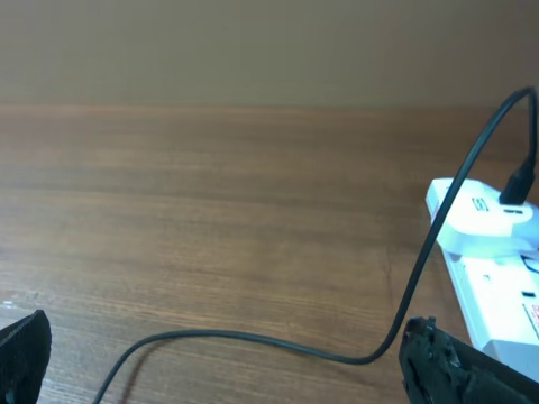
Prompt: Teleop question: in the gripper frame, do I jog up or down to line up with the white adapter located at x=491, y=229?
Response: Shift down.

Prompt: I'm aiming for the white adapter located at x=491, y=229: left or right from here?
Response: Right, judging by the image.

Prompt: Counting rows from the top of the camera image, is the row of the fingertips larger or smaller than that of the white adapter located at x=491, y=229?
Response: The row number is larger for the fingertips.

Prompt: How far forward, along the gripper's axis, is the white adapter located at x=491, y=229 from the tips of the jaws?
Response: Roughly 15.4 cm.

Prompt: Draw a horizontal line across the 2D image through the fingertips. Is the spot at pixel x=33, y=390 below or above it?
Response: In the 2D image, the spot at pixel x=33, y=390 is below the fingertips.

